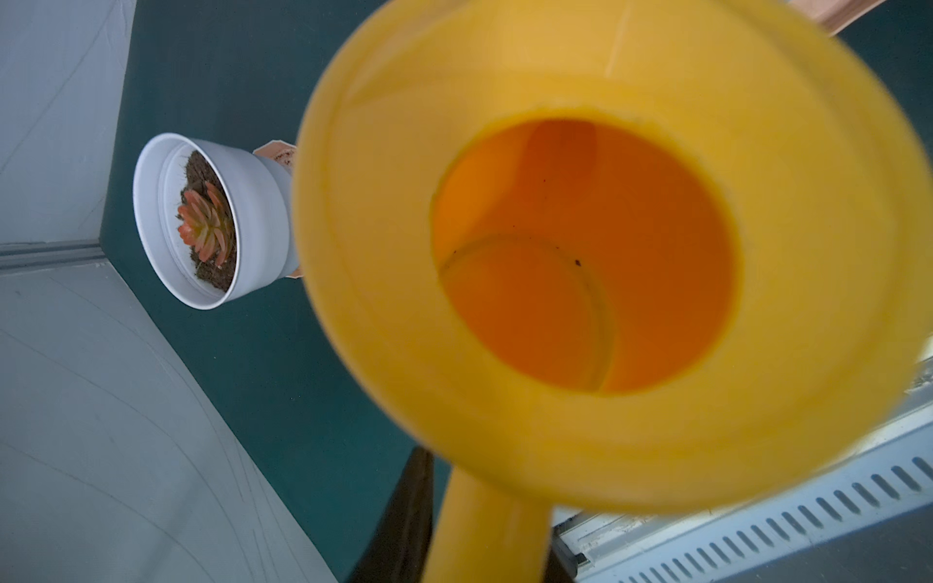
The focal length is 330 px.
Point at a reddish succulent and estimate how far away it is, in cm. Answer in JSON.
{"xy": [205, 231], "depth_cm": 26.5}
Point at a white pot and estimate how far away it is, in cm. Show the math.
Location: (254, 179)
Edge pixels: (208, 141), (221, 303)
Size in pixels = sqrt((221 - 208)**2 + (303 - 141)**2) = 163 px
True size ~ 12.9 cm
Depth = focal length * true size / size in pixels = 330 * 12.9 / 163 = 26.1 cm
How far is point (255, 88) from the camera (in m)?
0.361
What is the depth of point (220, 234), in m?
0.270
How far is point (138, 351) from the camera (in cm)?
55.1
